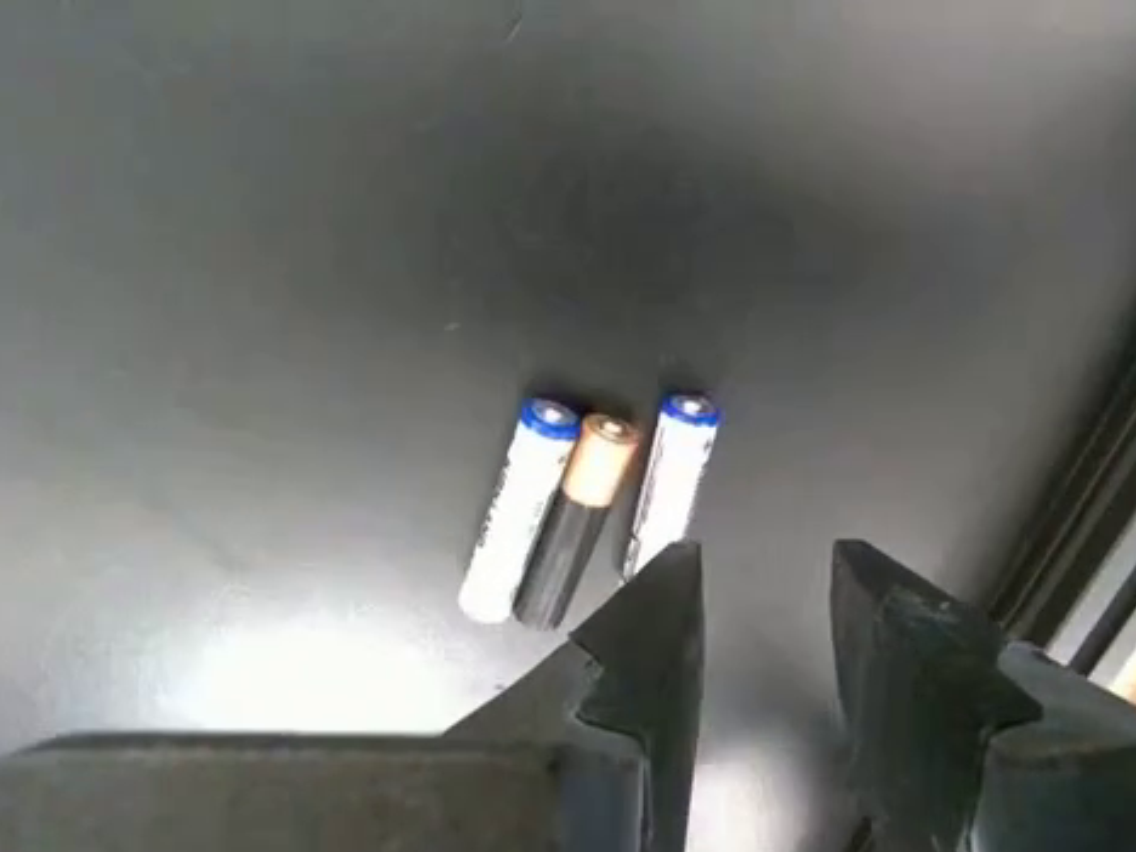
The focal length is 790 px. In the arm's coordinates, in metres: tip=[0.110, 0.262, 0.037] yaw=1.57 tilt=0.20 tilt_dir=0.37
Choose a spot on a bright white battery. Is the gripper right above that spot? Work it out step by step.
Bright white battery: at (549, 423)
Going straight down, the gripper lands at: (727, 438)
Offset right in the image ~ -0.030 m
Offset up in the image ~ 0.008 m
Image right, in the arm's axes = (cos(yaw), sin(yaw)) = (cos(1.57), sin(1.57)) = (0.001, 1.000)
Image up, in the arm's axes = (-sin(yaw), cos(yaw)) = (-1.000, 0.001)
Move = offset right * image right + offset up * image up = -0.030 * (0.001, 1.000) + 0.008 * (-1.000, 0.001) = (-0.008, -0.030) m
Goal = tip + move = (0.110, 0.262) + (-0.008, -0.030) = (0.102, 0.232) m
Length of the move = sqrt((-0.008)**2 + (-0.030)**2) = 0.031 m
Lined up (within 0.02 m)? 0.031 >= 0.02, so no
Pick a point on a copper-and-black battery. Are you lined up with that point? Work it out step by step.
Copper-and-black battery: at (610, 438)
Going straight down, the gripper lands at: (727, 438)
Offset right in the image ~ -0.020 m
Offset up in the image ~ 0.006 m
Image right, in the arm's axes = (cos(yaw), sin(yaw)) = (cos(1.57), sin(1.57)) = (0.001, 1.000)
Image up, in the arm's axes = (-sin(yaw), cos(yaw)) = (-1.000, 0.001)
Move = offset right * image right + offset up * image up = -0.020 * (0.001, 1.000) + 0.006 * (-1.000, 0.001) = (-0.006, -0.020) m
Goal = tip + move = (0.110, 0.262) + (-0.006, -0.020) = (0.104, 0.242) m
Length of the move = sqrt((-0.006)**2 + (-0.020)**2) = 0.021 m
Lined up (within 0.02 m)? 0.021 >= 0.02, so no
